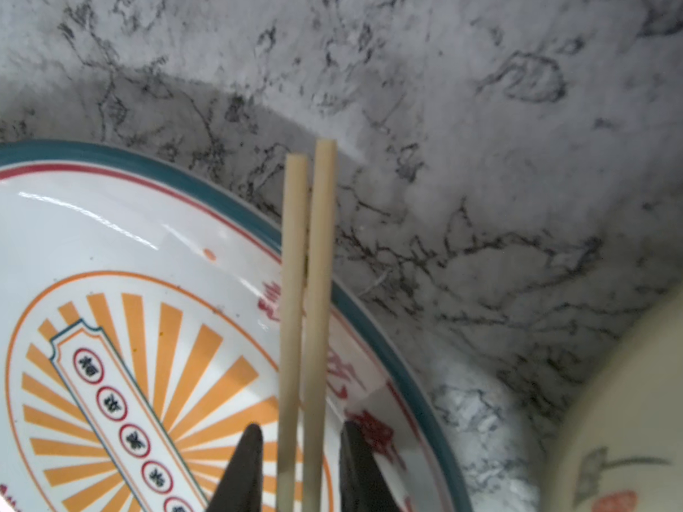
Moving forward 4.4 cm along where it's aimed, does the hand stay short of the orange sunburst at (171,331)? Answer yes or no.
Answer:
no
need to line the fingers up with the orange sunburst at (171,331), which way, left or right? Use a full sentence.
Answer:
The orange sunburst at (171,331) is positioned to the gripper's left.
